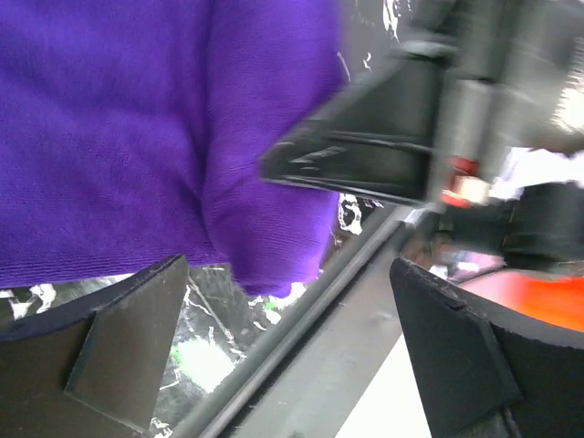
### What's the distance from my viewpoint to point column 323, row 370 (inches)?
11.9 in

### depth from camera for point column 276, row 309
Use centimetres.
25.7 cm

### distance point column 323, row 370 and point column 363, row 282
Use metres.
0.084 m

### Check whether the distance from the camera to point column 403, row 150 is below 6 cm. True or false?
false

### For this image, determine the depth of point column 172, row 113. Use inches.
7.2 in

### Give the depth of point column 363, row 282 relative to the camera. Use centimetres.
32.7 cm

